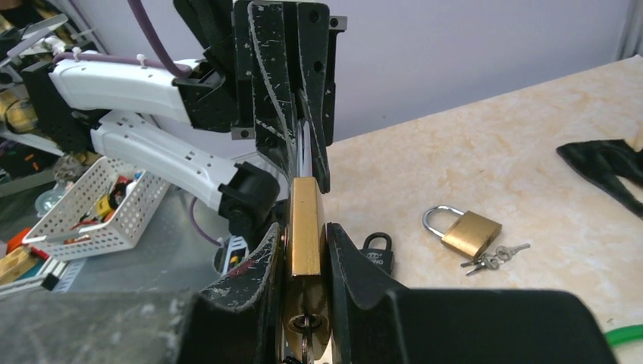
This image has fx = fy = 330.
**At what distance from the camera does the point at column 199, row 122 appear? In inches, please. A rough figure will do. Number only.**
14

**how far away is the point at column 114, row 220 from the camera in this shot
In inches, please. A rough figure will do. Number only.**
24

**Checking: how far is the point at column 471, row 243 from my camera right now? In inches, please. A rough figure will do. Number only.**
17

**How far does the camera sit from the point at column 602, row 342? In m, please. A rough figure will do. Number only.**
0.03

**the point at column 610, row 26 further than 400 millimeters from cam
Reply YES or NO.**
YES

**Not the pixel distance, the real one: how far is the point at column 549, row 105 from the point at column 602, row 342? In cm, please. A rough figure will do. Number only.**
72

